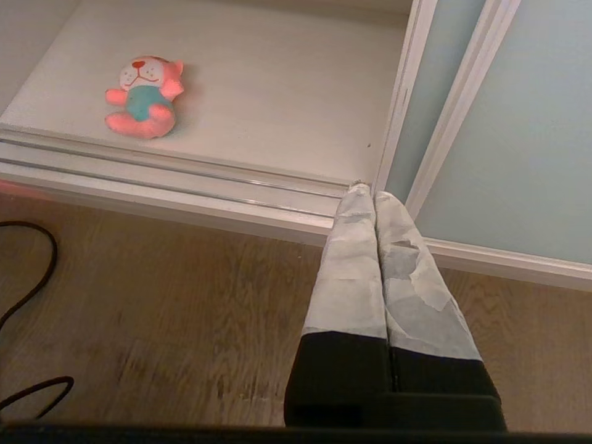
Tell me how far it is between point (413, 20) and the pale grey-green sliding door at (584, 123).
[A] 202 millimeters
[B] 94 millimeters
[C] 43 millimeters
-> A
Give the depth of point (83, 23) relative to the camera.
[A] 1465 millimeters
[B] 337 millimeters
[C] 898 millimeters
[D] 550 millimeters
-> C
Depth of the pink plush toy at (143, 95) from the viewer?
[A] 718 millimeters
[B] 345 millimeters
-> A
